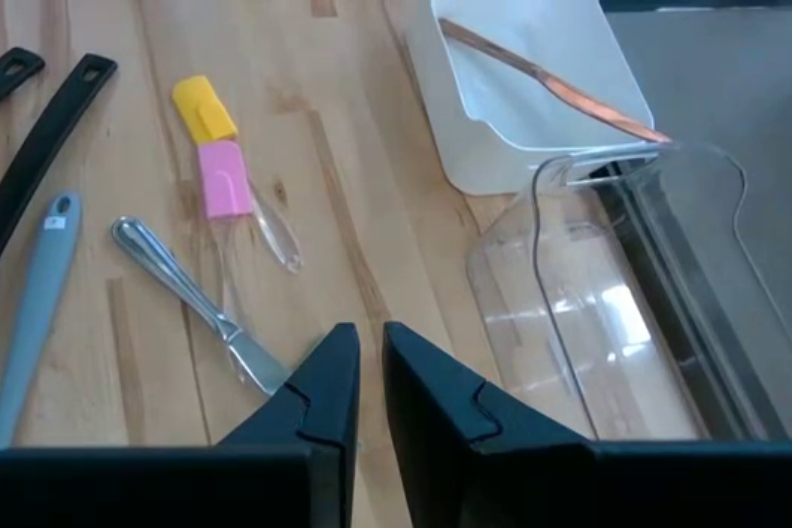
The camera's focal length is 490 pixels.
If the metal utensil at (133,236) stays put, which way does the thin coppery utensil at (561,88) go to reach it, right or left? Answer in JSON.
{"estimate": "left"}
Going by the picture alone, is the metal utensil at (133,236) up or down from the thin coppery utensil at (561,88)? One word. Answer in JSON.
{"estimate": "down"}
